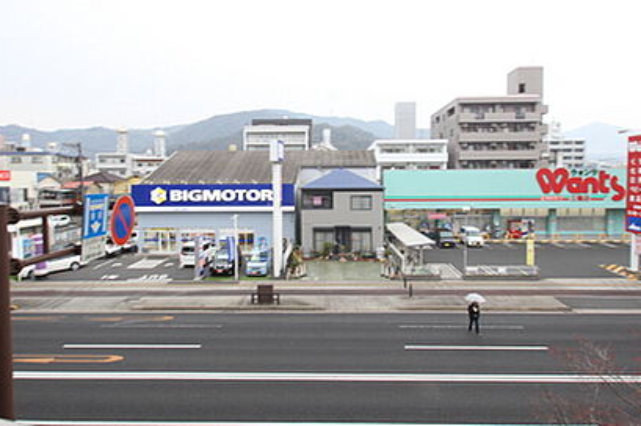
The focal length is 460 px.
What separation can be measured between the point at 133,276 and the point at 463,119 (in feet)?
165

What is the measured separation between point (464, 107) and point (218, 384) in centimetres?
5951

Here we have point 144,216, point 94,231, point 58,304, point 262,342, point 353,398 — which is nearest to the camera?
point 94,231

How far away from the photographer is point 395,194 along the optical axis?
41.3 metres

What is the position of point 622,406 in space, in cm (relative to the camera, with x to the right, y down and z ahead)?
(803, 512, 1275)

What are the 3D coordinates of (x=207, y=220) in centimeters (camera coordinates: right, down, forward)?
(-930, 55, 3764)

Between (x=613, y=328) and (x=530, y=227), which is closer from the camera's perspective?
(x=613, y=328)

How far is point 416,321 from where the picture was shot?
2102cm

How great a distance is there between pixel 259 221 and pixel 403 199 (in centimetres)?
1316

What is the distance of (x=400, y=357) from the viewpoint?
1638 centimetres

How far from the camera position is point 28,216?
5.42 meters

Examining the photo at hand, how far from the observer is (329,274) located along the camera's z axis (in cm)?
3043

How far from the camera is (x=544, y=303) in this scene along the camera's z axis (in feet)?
78.4

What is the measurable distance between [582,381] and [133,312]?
1904 cm

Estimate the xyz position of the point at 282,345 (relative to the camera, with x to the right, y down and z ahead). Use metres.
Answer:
(-1.44, 4.99, 17.69)

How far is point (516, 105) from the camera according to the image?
211ft

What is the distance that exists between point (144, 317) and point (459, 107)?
181ft

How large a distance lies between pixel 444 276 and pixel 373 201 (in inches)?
315

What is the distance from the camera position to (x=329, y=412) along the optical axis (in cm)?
1242

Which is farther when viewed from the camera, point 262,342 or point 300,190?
point 300,190

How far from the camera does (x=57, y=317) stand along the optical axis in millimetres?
21841

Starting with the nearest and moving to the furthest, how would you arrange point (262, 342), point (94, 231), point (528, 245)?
point (94, 231) < point (262, 342) < point (528, 245)

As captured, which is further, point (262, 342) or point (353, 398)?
point (262, 342)
